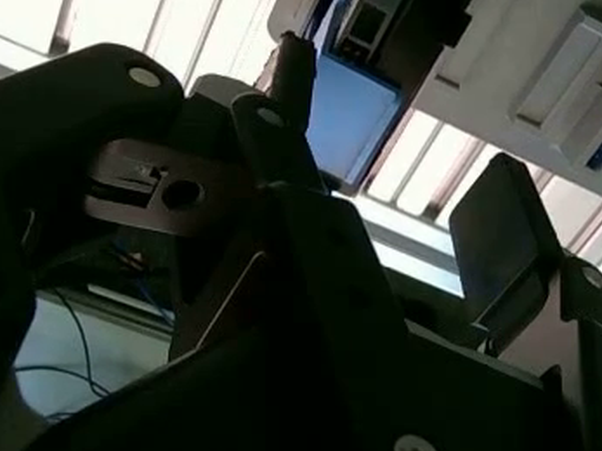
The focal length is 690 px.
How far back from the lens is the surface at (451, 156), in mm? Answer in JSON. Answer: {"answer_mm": 336}
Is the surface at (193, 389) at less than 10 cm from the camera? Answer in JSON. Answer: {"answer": true}
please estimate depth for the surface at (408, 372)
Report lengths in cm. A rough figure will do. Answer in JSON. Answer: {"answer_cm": 7}
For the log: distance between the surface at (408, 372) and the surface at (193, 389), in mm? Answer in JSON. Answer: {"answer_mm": 23}
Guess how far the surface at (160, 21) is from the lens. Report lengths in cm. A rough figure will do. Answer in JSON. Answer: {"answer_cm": 31}
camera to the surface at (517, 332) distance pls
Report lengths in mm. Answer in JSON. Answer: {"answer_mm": 120}
